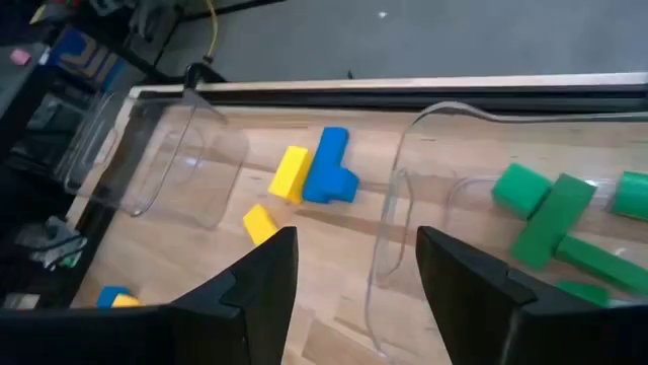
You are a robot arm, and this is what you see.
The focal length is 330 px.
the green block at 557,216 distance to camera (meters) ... 0.24
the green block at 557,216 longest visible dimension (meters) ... 0.07
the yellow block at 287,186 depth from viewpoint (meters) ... 0.37
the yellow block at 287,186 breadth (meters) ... 0.04
